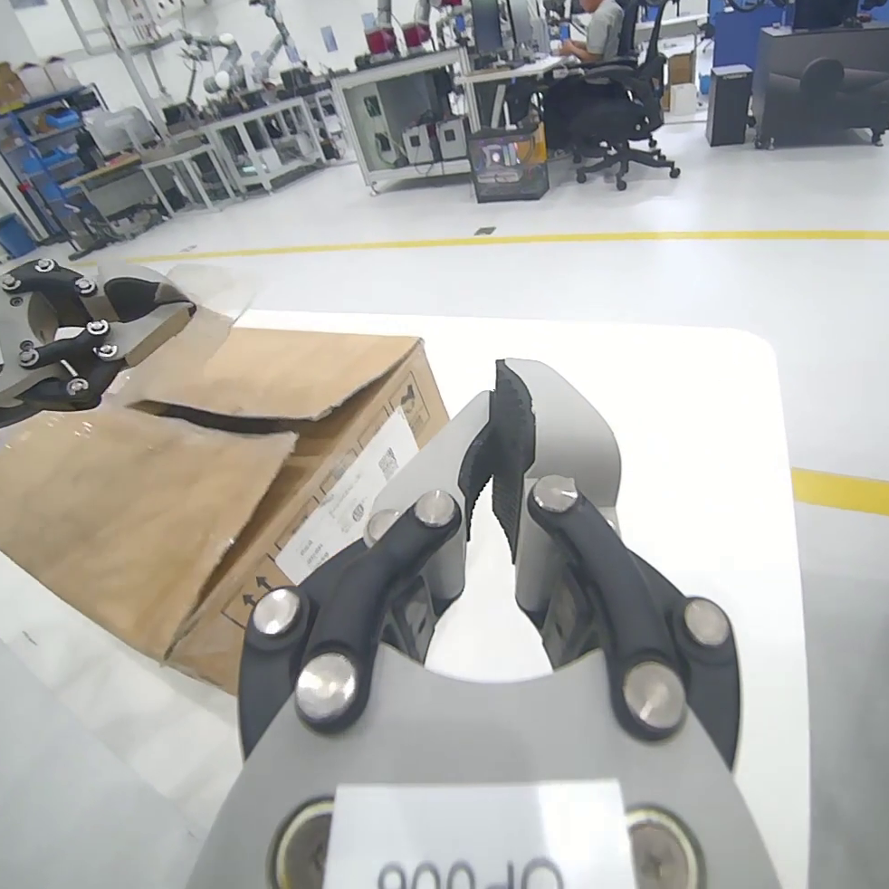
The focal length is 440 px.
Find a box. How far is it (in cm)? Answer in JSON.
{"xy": [160, 509], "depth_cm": 23.9}
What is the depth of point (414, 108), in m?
3.365
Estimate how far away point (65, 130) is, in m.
4.335
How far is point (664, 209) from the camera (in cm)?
232.9
